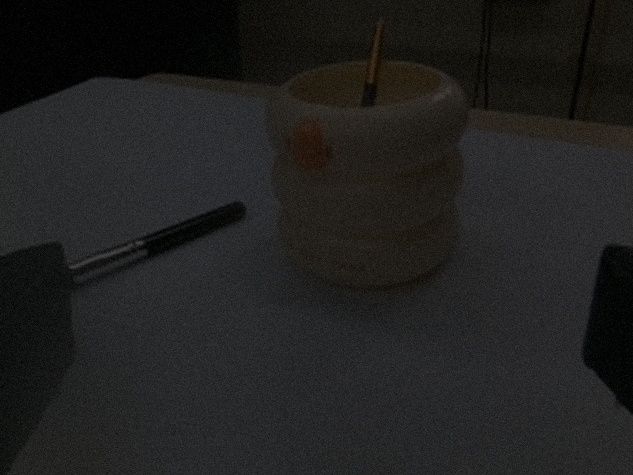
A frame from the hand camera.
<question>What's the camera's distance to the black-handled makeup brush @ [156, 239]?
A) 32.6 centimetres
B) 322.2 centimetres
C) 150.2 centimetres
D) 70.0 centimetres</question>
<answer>A</answer>
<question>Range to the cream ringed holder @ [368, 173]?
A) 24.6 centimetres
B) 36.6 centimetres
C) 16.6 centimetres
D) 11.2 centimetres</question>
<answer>A</answer>
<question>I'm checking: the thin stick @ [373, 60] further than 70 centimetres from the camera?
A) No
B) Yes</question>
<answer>A</answer>
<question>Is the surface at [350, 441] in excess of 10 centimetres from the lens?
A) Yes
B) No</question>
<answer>A</answer>
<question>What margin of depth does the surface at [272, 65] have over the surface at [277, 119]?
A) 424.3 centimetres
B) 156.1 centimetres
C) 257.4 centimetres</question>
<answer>B</answer>
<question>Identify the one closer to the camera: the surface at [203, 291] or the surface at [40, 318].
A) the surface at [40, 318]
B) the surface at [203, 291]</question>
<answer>A</answer>
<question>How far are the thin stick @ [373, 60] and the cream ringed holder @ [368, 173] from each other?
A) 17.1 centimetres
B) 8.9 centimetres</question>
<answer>B</answer>
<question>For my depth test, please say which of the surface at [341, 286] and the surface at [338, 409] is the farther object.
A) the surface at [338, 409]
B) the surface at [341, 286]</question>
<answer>B</answer>
